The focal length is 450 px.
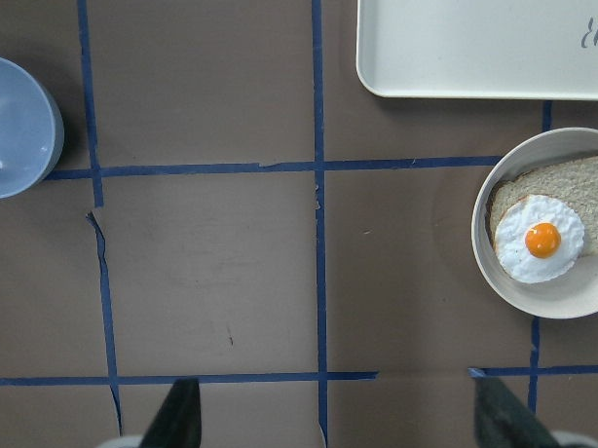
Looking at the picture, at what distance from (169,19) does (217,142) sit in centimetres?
13.3

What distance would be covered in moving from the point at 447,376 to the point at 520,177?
0.768 ft

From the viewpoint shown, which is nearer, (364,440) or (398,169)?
(398,169)

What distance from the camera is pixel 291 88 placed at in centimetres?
47.4

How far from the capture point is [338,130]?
47.9 cm

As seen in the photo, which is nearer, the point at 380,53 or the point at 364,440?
the point at 380,53

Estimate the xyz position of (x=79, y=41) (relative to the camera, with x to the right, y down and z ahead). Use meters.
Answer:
(-0.228, -0.190, 0.470)

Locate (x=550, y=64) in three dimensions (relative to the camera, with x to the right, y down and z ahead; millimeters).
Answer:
(260, -165, 467)

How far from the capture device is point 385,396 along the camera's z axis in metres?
0.52

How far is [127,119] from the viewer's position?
0.48m

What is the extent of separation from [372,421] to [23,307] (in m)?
0.42

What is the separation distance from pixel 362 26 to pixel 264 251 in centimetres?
25.6

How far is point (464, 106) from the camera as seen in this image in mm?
474

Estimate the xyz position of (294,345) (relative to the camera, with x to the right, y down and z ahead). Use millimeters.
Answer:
(-5, 137, 510)

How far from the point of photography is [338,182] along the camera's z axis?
0.49 m

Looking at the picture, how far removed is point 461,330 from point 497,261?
8.8 cm

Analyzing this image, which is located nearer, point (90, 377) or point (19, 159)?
point (19, 159)

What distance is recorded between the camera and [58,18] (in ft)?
1.53

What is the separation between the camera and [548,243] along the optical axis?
0.46 metres

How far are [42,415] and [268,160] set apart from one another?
0.40m

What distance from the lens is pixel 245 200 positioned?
48.9 cm
